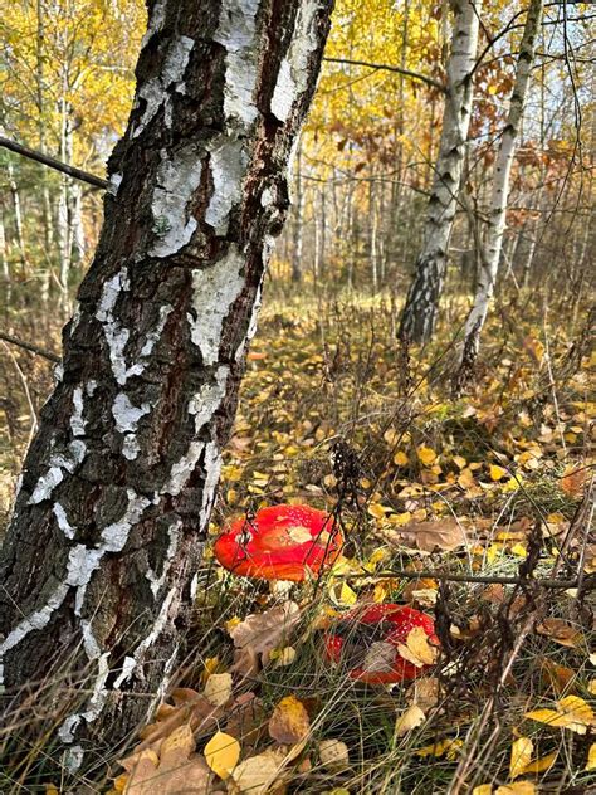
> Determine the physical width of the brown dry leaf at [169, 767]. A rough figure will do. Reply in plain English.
Best guess: 2 in.
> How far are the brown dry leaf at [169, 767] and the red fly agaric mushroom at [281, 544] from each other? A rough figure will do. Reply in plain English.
approx 11 in
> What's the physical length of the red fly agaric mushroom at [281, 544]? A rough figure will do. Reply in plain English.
Looks like 6 in.
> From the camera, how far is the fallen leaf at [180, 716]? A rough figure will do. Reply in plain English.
Maybe 28 in.
